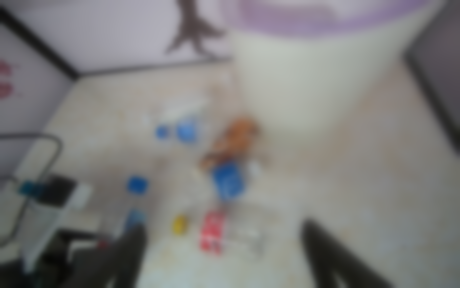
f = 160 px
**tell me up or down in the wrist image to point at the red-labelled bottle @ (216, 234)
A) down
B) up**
A

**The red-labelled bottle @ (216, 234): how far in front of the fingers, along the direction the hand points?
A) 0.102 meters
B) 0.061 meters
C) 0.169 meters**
A

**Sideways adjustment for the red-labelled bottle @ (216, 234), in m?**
Left 0.009 meters.

